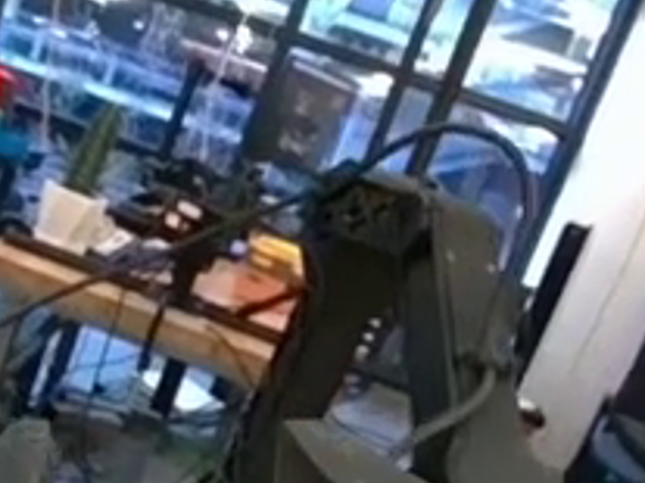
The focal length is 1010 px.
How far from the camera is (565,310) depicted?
5.371m

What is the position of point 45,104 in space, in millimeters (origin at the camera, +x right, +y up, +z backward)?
(-1355, 679, -4827)

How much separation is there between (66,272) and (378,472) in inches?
81.69

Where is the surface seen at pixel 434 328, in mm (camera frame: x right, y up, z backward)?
(57, -48, -575)

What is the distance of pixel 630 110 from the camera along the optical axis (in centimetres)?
534.9

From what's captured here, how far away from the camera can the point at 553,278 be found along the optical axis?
542.1cm

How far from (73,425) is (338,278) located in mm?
2590

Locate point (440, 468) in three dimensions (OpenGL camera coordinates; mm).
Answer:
(55, -113, -521)

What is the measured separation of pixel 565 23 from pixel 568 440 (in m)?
2.054

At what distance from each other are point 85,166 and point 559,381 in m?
3.558

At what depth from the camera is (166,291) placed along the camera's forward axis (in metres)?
2.116

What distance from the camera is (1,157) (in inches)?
177.99

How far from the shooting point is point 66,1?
482.2 centimetres

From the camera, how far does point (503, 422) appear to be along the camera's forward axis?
54.6 cm

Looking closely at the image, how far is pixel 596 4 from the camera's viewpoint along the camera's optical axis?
545.6cm

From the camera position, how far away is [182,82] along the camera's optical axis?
16.151 feet

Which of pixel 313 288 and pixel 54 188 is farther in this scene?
pixel 54 188

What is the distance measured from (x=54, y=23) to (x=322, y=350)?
451.1 cm

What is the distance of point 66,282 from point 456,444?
64.65 inches
